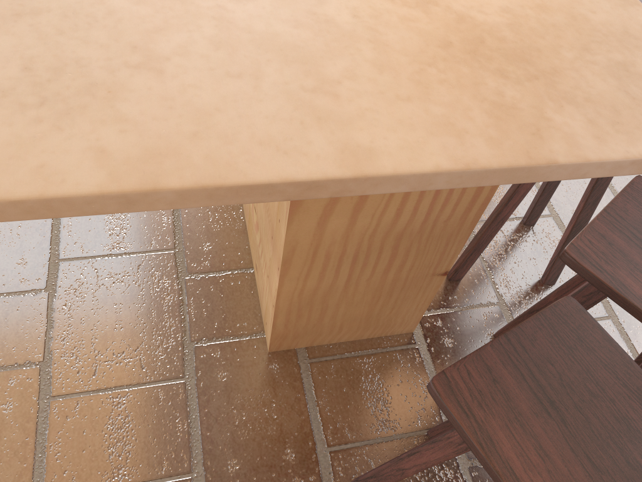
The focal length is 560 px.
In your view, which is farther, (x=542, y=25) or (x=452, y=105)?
(x=542, y=25)

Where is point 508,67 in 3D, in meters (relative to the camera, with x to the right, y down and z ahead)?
(0.30, -0.28, 0.91)

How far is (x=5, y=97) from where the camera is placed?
0.71 metres

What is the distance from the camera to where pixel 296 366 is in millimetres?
1891

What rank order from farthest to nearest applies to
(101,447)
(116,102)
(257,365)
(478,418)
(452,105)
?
(257,365) > (101,447) > (478,418) > (452,105) > (116,102)

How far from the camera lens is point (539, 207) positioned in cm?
232

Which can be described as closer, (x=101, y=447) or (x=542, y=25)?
(x=542, y=25)

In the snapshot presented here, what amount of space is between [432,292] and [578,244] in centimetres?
62

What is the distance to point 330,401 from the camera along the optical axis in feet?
6.02

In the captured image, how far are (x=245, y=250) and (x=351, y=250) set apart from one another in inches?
29.5

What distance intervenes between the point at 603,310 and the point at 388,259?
1151mm

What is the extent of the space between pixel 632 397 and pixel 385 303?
0.85 metres

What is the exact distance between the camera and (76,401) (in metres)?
1.72

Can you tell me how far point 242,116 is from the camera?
75 cm

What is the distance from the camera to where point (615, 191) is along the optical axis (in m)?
2.64

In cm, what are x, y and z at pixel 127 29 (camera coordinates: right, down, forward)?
(-29, -31, 83)

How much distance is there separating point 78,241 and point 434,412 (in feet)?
4.65

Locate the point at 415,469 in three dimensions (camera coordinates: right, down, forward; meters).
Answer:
(0.23, 0.54, 1.32)

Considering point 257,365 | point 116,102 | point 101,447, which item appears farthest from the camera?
point 257,365

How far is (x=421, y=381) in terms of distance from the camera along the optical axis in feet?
6.31

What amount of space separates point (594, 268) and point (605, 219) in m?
0.16

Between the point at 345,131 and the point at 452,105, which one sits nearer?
the point at 345,131

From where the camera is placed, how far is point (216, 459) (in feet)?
5.50
